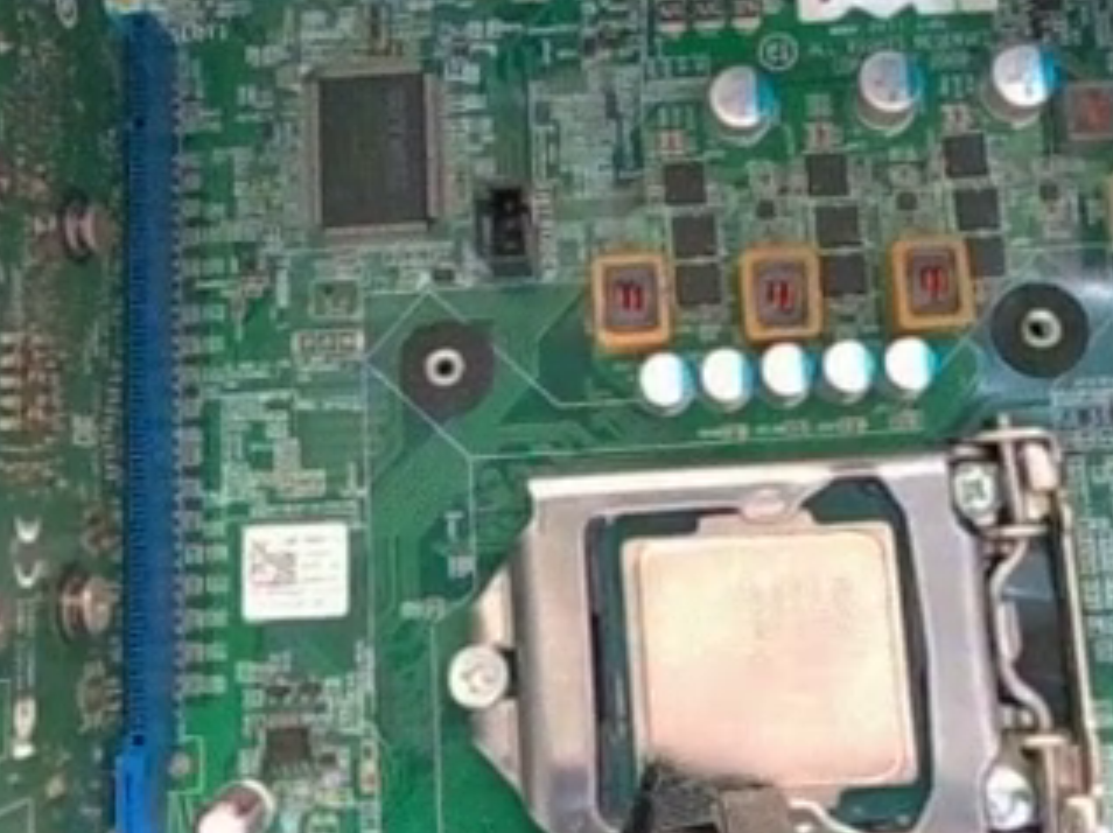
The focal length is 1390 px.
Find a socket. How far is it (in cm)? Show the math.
Position in the image: (789, 673)
Opposite edges: (470, 714), (1083, 650)
Size in the image = √((1083 − 470)² + (714 − 650)²) = 616 px
Physical size ≈ 7.4 cm
Distance = focal length × physical size / size in the image = 1390 × 7.4 / 616 = 16.7 cm
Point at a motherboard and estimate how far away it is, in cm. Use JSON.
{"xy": [540, 351], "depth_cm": 17.7}
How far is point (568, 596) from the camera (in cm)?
16.6
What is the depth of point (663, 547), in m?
0.17
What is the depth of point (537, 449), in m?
0.17
